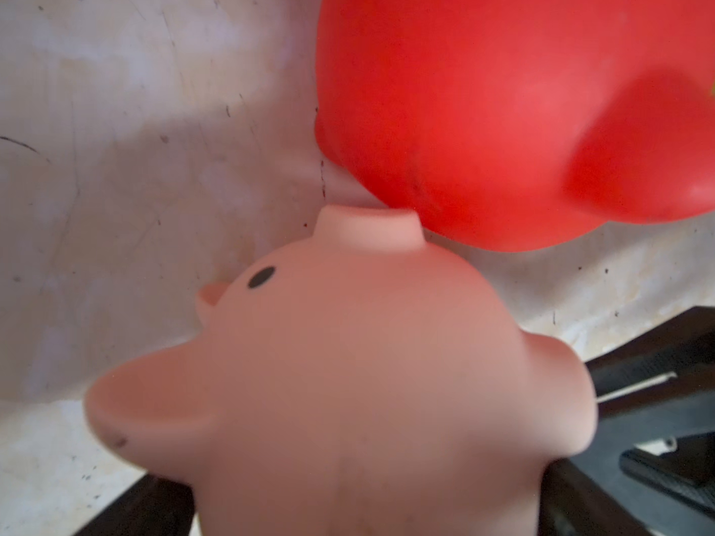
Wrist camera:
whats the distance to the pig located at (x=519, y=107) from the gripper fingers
The pig located at (x=519, y=107) is 0.092 m away.
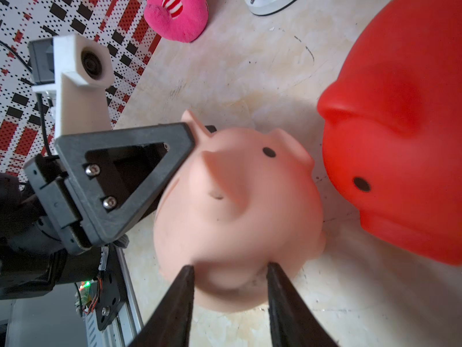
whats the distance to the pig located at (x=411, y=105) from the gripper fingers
The pig located at (x=411, y=105) is 0.098 m away.
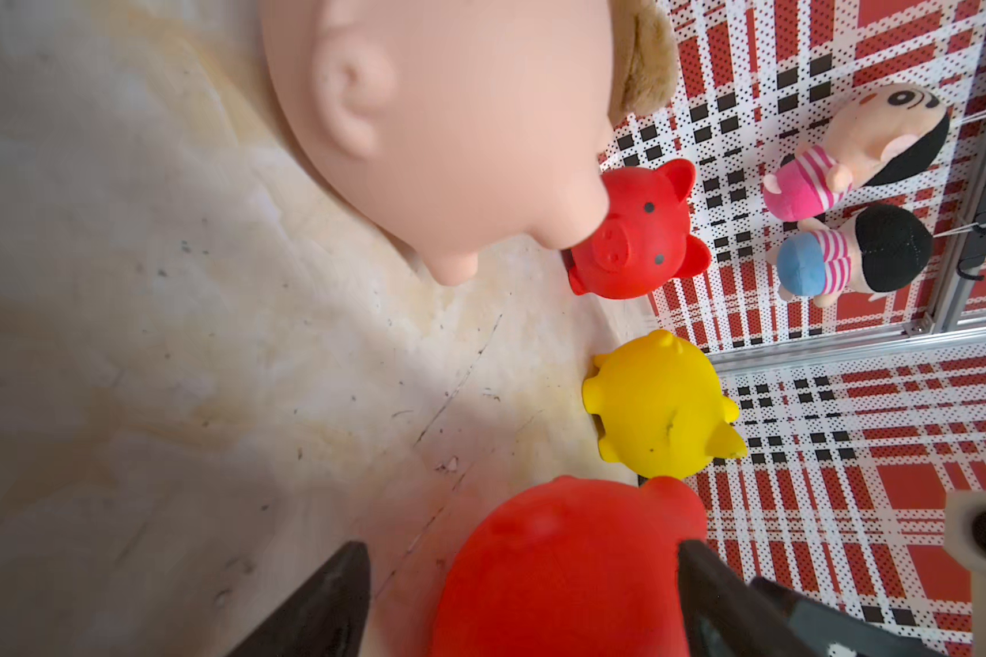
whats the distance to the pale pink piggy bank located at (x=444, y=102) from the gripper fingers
The pale pink piggy bank located at (x=444, y=102) is 0.103 m away.
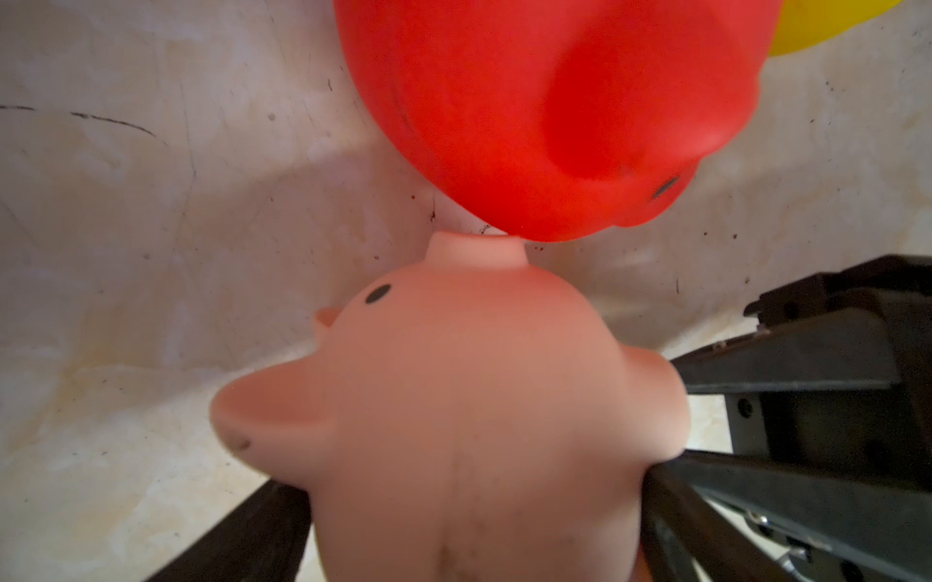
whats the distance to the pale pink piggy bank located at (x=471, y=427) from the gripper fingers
The pale pink piggy bank located at (x=471, y=427) is 0.038 m away.
